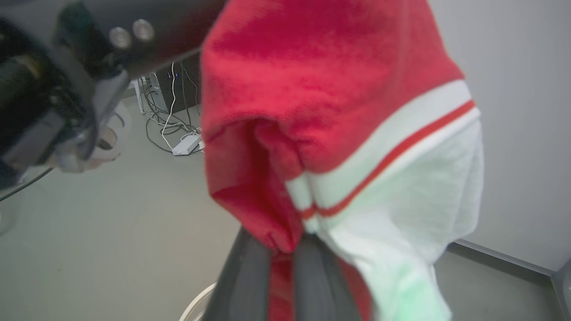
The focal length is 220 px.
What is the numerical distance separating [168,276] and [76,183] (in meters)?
0.756

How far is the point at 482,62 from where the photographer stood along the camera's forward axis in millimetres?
385

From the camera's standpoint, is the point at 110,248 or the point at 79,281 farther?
the point at 110,248

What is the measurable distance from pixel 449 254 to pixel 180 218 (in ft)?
2.822

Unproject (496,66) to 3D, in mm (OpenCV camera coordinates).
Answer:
(387, -169, 376)

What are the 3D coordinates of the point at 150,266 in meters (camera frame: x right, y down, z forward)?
(-0.380, 0.308, 0.614)

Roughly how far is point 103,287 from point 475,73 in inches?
39.06

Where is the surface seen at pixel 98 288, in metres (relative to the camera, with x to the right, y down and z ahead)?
(-0.488, 0.344, 0.553)

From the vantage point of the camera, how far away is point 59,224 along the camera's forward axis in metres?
0.744

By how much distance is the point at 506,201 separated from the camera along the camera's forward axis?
461mm

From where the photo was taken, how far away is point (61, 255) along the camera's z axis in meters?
0.635

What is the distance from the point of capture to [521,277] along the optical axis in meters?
0.535

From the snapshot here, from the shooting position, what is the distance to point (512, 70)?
1.198 feet

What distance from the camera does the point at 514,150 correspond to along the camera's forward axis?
41.4 centimetres

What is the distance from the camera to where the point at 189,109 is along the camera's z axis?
1.718 meters

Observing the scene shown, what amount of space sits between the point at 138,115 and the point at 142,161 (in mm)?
794

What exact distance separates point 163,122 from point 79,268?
1137mm

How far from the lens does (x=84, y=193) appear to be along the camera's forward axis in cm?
89.5

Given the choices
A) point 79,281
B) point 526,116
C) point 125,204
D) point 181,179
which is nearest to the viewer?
point 526,116

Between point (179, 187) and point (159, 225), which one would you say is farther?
point (179, 187)

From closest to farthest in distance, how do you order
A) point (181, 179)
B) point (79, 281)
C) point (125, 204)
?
1. point (79, 281)
2. point (125, 204)
3. point (181, 179)

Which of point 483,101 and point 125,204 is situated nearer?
point 483,101

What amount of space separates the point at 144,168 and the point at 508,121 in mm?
1291
